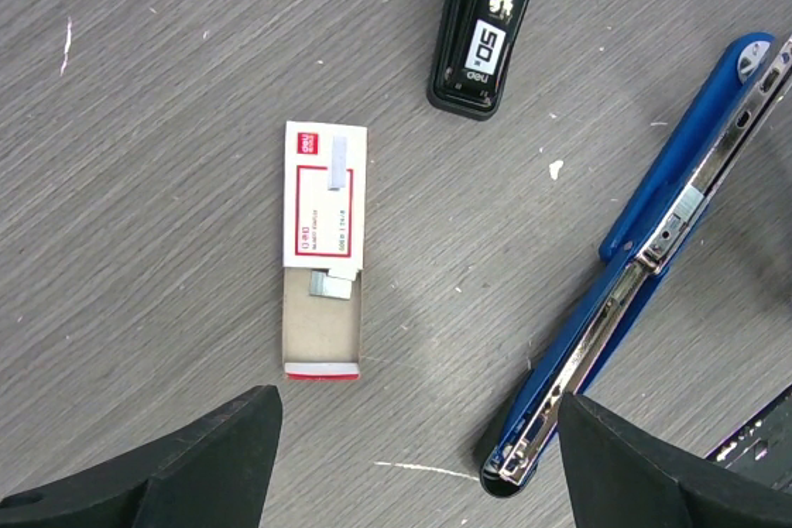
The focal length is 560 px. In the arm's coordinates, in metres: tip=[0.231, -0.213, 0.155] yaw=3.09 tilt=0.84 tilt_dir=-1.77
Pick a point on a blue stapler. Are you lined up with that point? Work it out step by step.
Blue stapler: at (756, 72)
Spot straight below the gripper: (374, 353)
Error right in the picture ~ 0.194 m
Error up in the picture ~ 0.149 m
Picture right, in the arm's axes = (cos(yaw), sin(yaw)) = (cos(3.09), sin(3.09)) = (-0.999, 0.052)
Picture up, in the arm's axes = (-sin(yaw), cos(yaw)) = (-0.052, -0.999)
Move = error right * picture right + error up * picture up = 0.194 * (-0.999, 0.052) + 0.149 * (-0.052, -0.999) = (-0.202, -0.139) m
Target = tip + move = (0.231, -0.213) + (-0.202, -0.139) = (0.029, -0.352) m
Distance to move = sqrt((-0.202)**2 + (-0.139)**2) = 0.245 m
Lined up (within 0.02 m)? 0.245 >= 0.02, so no
